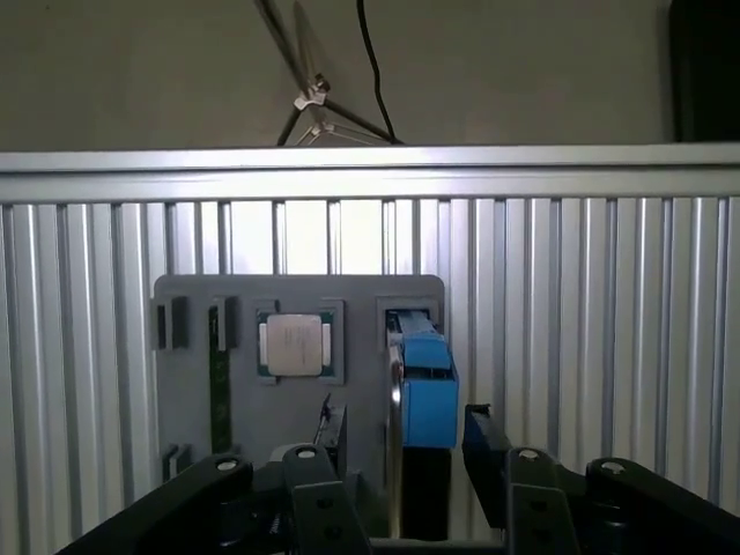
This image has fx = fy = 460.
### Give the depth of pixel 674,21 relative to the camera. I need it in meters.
1.066 m.

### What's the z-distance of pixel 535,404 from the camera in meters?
0.330 m.

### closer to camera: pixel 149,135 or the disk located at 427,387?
The disk located at 427,387.

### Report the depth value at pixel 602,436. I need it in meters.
0.331 m.

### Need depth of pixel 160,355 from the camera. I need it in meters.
0.326 m.

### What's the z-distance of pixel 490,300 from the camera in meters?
0.328 m.

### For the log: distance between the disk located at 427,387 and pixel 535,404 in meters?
0.190 m.

